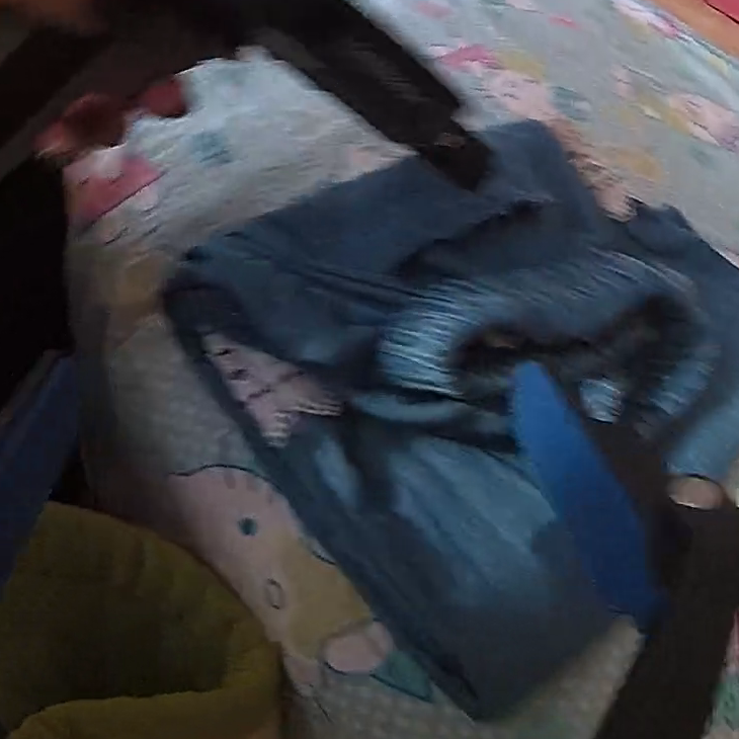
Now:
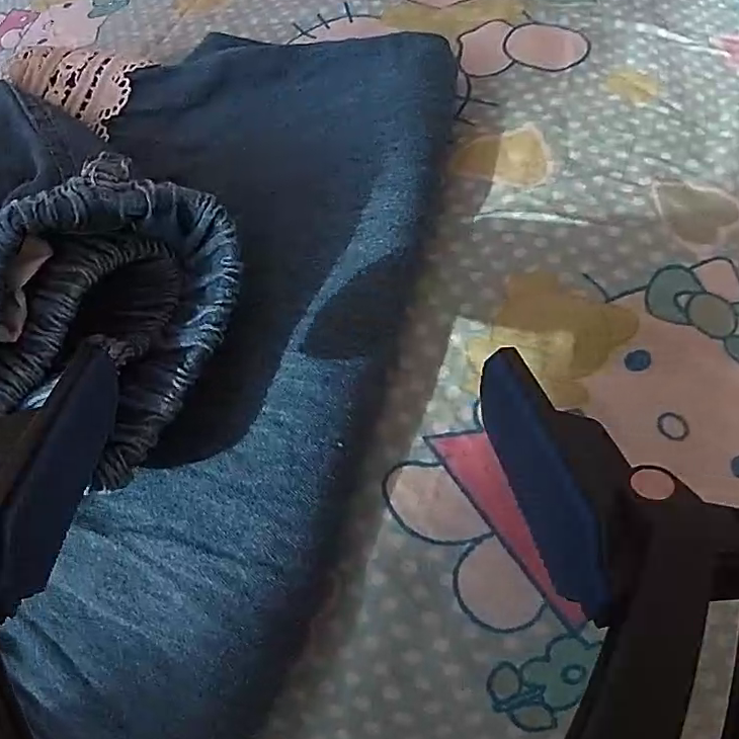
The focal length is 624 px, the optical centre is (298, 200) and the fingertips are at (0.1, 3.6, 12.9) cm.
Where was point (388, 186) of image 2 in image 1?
out of view
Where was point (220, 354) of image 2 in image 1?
[669, 425]
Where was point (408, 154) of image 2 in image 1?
out of view
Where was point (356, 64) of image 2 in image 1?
out of view
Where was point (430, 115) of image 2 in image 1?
out of view
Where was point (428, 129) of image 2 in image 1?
out of view
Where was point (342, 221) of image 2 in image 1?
[729, 389]
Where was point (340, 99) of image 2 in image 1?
out of view
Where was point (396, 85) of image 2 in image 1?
out of view
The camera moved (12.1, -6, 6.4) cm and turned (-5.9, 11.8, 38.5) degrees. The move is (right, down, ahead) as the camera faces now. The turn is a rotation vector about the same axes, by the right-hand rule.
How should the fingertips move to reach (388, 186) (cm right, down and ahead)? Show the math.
Same point in image 1: out of view, so can't triangulate
Estimated depth ≈ 17.0 cm
Right of the camera = (x − centre x) × depth / focal length = (388 − 298) × 17.0 / 624 = 2.5 cm
Down from the camera = (y − centre y) × depth / focal length = (186 − 200) × 17.0 / 624 = -0.4 cm
Offset = (right, down, depth) − fingertips = (2.5, -0.4, 17.0) − (0.1, 3.6, 12.9) = (2.4, -4.0, 4.1) cm
If I closed now, would that point be between the fingertips? no
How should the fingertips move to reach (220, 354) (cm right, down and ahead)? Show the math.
Same point in image 1: (669, 425)
Lens distortion: too large to triangulate
Estimated depth ≈ 15.1 cm
Right of the camera = (x − centre x) × depth / focal length = (220 − 298) × 15.1 / 624 = -1.9 cm
Down from the camera = (y − centre y) × depth / focal length = (354 − 200) × 15.1 / 624 = 3.7 cm
Offset = (right, down, depth) − fingertips = (-1.9, 3.7, 15.1) − (0.1, 3.6, 12.9) = (-2.0, 0.1, 2.2) cm
If I closed now, would that point be between the fingertips? no
